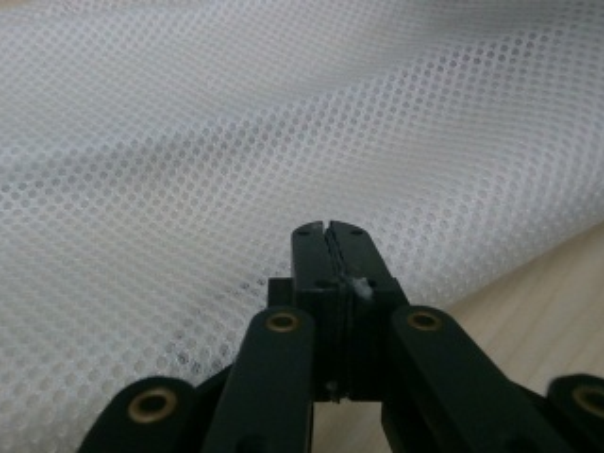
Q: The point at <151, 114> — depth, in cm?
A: The depth is 15.8 cm.
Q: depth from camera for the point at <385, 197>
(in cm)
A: 12.6 cm, roughly.
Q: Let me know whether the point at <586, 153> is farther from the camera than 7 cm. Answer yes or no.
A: Yes
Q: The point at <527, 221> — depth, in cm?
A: About 11.5 cm.
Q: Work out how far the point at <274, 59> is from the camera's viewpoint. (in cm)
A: About 18.3 cm from the camera.
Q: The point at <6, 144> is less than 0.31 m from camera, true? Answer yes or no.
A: Yes
